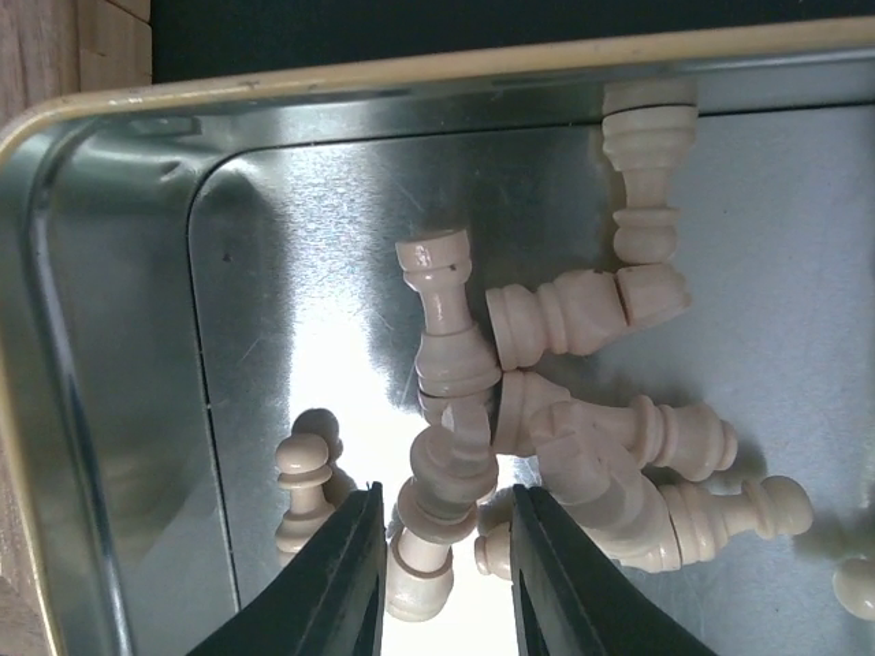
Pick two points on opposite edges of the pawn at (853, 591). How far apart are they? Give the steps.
Actual size ≈ 1.1 cm
Edges: (853, 558), (853, 614)
Size in the image = 614 − 558 = 56 px
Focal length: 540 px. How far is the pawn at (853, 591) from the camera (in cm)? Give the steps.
Distance from the camera = focal length × actual size ÷ size in the image = 540 × 1.1 ÷ 56 = 10.6 cm
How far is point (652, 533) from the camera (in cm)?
10.1
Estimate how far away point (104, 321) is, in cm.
9.0
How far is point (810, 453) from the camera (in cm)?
11.6
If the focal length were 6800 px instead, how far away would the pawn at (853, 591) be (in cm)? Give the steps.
Distance from the camera = focal length × actual size ÷ size in the image = 6800 × 1.1 ÷ 56 = 133.6 cm
